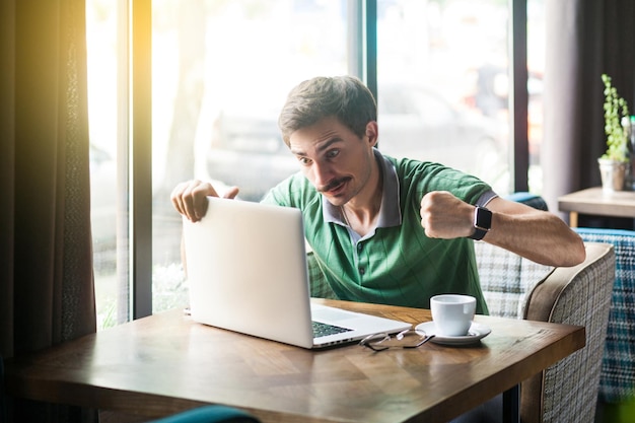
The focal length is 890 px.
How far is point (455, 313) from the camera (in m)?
1.750
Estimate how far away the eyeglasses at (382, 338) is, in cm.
178.7
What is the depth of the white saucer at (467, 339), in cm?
176.3
